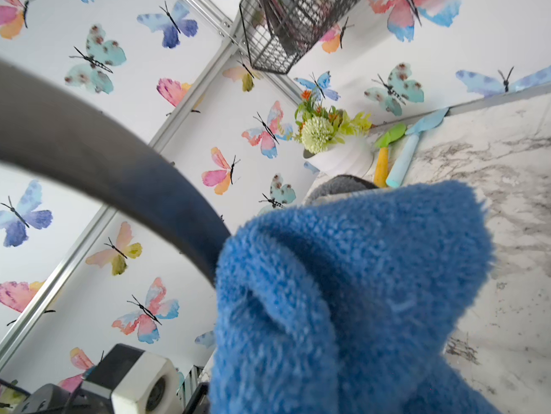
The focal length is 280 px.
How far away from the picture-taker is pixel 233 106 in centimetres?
75.8

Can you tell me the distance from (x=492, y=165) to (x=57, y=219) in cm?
84.0

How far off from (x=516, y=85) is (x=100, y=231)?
2.682ft

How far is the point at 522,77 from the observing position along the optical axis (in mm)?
392

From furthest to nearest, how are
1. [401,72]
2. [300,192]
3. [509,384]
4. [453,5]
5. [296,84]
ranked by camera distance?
1. [300,192]
2. [296,84]
3. [401,72]
4. [453,5]
5. [509,384]

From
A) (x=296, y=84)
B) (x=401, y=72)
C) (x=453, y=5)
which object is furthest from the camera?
(x=296, y=84)

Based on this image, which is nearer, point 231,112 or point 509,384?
point 509,384

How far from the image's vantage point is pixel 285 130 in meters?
0.810

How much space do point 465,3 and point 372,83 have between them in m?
0.240

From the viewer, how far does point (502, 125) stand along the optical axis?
380 mm

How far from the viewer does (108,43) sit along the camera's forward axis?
0.654m

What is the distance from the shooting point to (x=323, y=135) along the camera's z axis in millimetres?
515

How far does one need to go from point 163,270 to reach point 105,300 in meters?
0.138

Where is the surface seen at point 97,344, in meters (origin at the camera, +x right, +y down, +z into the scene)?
(-0.419, 0.301, 0.699)

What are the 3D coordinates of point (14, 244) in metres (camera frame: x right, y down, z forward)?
(-0.564, 0.074, 0.635)

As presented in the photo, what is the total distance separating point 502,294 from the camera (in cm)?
27.7

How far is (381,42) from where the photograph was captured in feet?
1.638

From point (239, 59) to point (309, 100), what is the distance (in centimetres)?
29.2

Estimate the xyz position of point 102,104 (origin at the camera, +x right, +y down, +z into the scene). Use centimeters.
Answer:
(-40.8, -22.6, 66.7)

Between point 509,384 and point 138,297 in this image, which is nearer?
point 509,384

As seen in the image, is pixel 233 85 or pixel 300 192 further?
pixel 300 192

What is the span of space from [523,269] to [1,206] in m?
0.904

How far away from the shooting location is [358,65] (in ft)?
1.904
